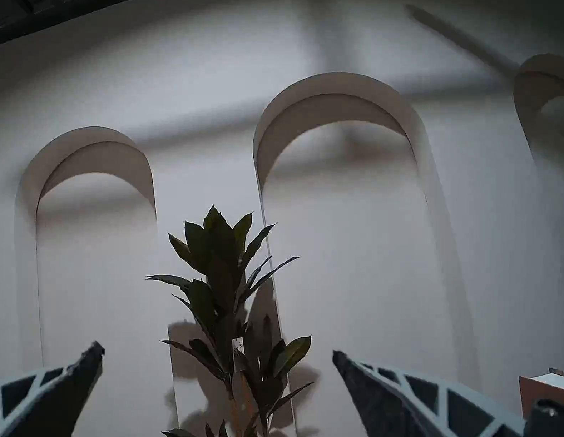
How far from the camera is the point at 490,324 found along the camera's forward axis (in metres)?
1.434

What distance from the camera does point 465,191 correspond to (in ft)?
5.202

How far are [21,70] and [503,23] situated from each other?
271.3 cm

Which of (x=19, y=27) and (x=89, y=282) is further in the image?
(x=19, y=27)

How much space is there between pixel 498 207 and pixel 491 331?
538 millimetres

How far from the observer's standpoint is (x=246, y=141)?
165.5 cm

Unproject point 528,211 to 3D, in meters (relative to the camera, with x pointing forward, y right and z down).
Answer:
(1.560, 1.106, -0.047)

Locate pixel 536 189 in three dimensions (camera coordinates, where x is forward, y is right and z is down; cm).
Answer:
(158.6, 116.8, -14.9)

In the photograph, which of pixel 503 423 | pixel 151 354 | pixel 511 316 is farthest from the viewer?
pixel 151 354

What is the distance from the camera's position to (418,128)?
5.630ft

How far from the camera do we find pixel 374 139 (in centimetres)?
186.0

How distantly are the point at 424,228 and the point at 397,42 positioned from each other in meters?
0.925

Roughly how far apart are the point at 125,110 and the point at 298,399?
5.460 ft

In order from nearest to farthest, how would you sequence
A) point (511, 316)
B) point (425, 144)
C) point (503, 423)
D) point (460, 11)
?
1. point (503, 423)
2. point (511, 316)
3. point (425, 144)
4. point (460, 11)

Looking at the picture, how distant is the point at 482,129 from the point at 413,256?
668 mm

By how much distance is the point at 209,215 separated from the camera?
120.8 cm

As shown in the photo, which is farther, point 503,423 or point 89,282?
point 89,282

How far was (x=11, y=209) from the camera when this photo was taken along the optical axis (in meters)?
1.567

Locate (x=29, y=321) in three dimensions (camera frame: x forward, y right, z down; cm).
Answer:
(152.0, -128.8, 51.0)

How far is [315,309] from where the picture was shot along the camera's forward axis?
1.648m

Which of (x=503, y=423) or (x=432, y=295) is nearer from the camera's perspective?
(x=503, y=423)

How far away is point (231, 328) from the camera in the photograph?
3.937 ft

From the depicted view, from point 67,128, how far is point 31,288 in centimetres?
87.6
